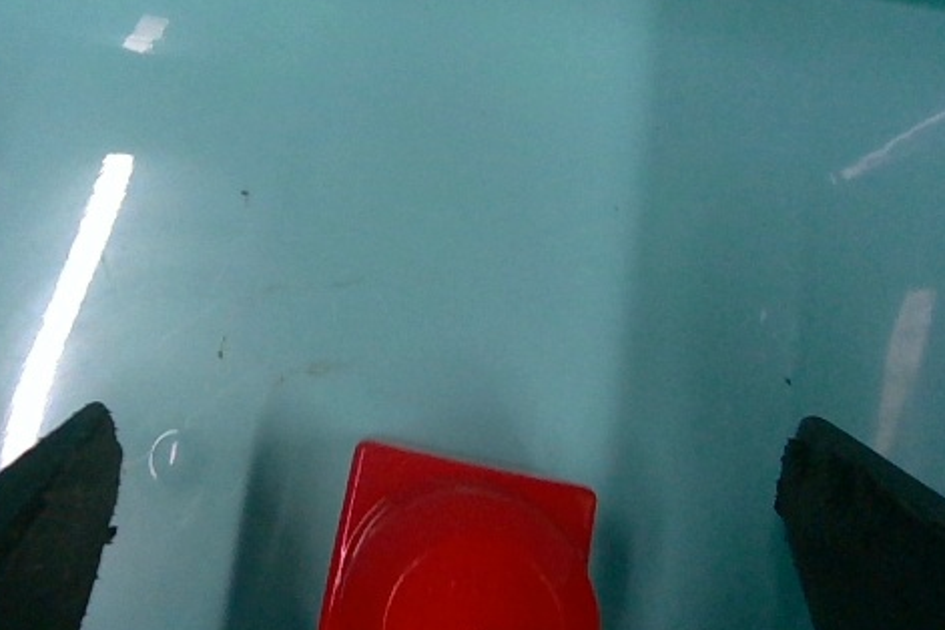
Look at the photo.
The camera is separated from the red block by 78mm.
